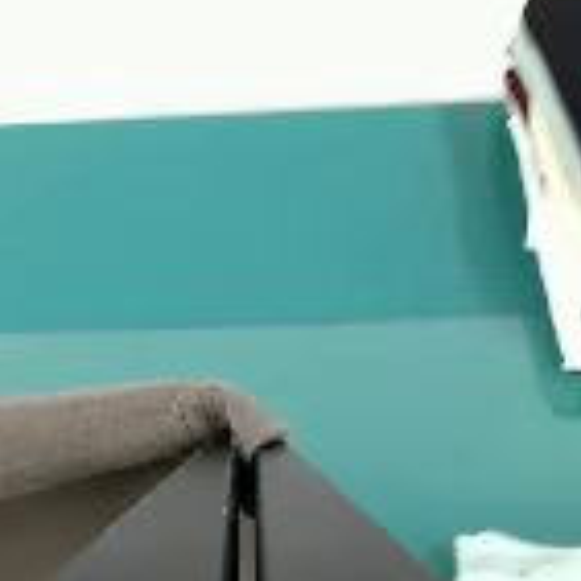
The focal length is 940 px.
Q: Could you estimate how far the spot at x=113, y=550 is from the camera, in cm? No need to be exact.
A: Roughly 12 centimetres.
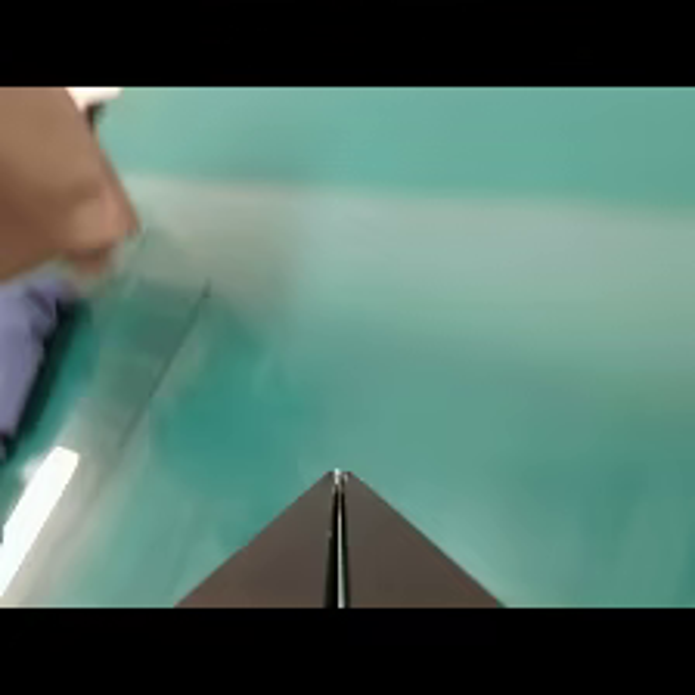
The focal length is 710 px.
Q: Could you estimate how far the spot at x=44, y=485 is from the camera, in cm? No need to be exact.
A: Roughly 72 centimetres.
